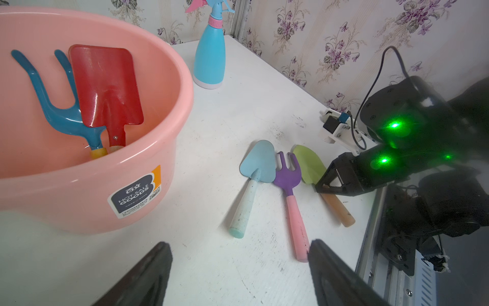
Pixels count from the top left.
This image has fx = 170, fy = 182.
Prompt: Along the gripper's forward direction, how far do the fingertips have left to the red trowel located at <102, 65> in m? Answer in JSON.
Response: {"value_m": 0.173}

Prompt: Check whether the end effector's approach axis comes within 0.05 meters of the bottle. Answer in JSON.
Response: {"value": false}

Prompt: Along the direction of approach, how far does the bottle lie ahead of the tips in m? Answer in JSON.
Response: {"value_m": 0.410}

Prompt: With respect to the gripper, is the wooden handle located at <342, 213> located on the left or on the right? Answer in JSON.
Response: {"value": "right"}

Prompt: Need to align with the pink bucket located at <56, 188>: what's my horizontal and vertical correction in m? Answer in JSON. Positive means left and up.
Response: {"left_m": 0.106, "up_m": 0.026}

